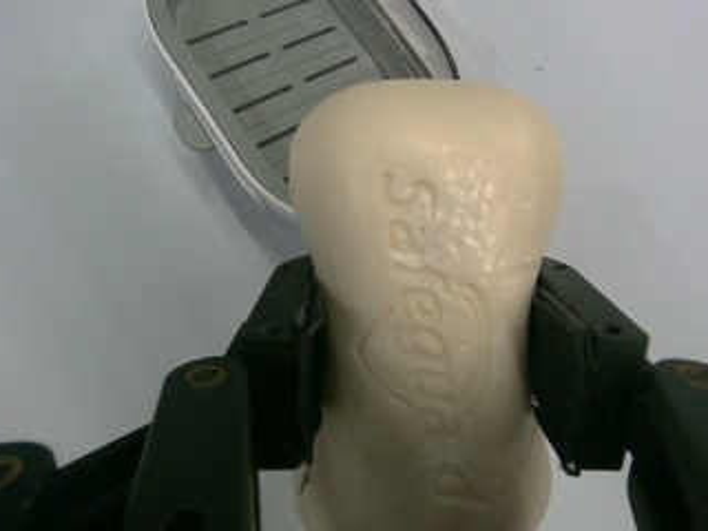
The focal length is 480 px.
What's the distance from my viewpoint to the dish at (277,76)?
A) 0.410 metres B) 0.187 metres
B
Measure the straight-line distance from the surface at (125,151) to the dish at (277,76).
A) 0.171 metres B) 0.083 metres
B
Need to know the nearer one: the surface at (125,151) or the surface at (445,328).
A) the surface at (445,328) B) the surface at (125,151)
A
